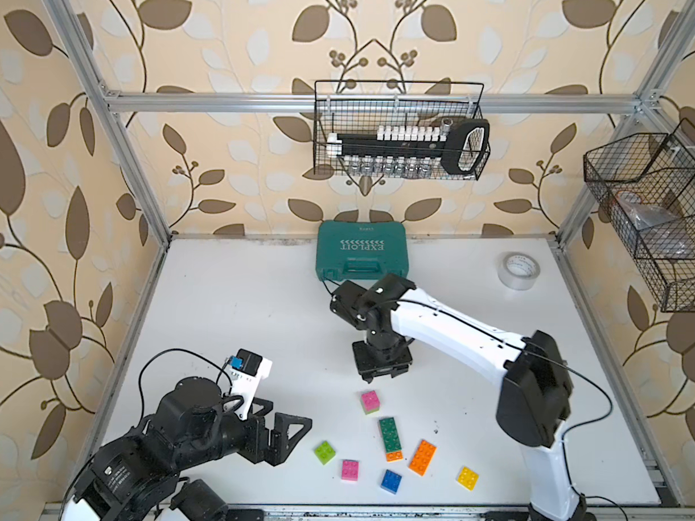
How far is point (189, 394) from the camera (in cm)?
49.2
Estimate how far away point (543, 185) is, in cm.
112.2
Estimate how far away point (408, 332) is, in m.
0.607
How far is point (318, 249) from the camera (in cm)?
116.3
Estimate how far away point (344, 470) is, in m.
0.815
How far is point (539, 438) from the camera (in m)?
0.514
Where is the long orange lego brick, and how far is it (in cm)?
(422, 454), 84.3 cm
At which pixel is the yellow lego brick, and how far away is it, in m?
(467, 477), 0.814 m
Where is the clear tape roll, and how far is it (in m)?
(518, 270), 1.145 m
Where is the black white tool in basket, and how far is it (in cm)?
(463, 147), 85.2 cm
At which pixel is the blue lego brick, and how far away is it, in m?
(390, 480), 0.801 m
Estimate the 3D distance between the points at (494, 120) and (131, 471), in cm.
98.0
